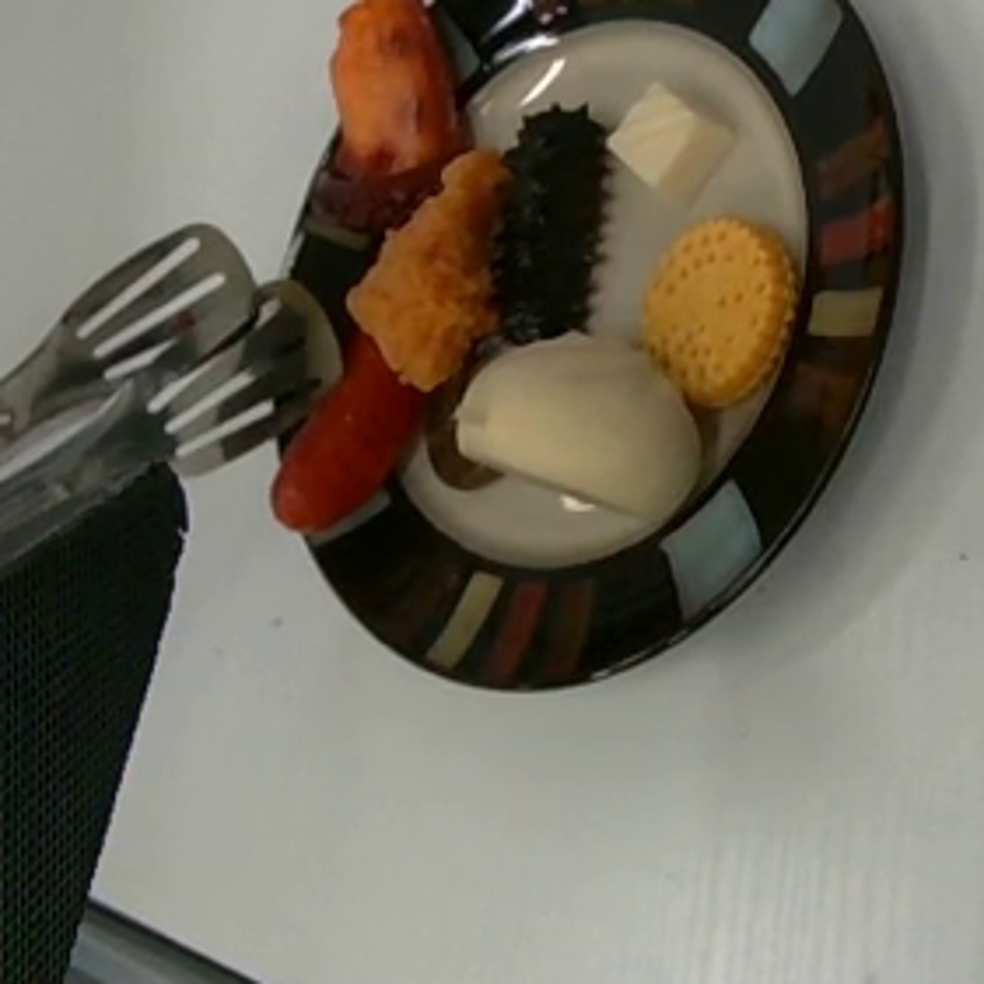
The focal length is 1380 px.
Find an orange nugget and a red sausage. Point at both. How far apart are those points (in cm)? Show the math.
Orange nugget: at (428, 281), depth ≈ 37.4 cm
Red sausage: at (337, 449), depth ≈ 39.2 cm
Gap in the image plane ≈ 5.6 cm
Depth gap = 39.2 − 37.4 = 1.8 cm
Straight-line distance = √(gap in the image plane² + depth gap²) = √(5.6² + 1.8²) = 5.9 cm
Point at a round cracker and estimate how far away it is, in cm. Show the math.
Location: (723, 306)
Opposite edges: (700, 411), (735, 218)
Size in the image = √((735 − 700)² + (411 − 218)²) = 196 px
True size ≈ 4.9 cm
Distance = focal length × true size ÷ size in the image = 1380 × 4.9 ÷ 196 = 34.5 cm
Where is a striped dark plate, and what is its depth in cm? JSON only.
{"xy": [849, 138], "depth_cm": 33.5}
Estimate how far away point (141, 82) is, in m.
0.596
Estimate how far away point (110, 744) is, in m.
0.129
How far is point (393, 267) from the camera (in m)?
0.382
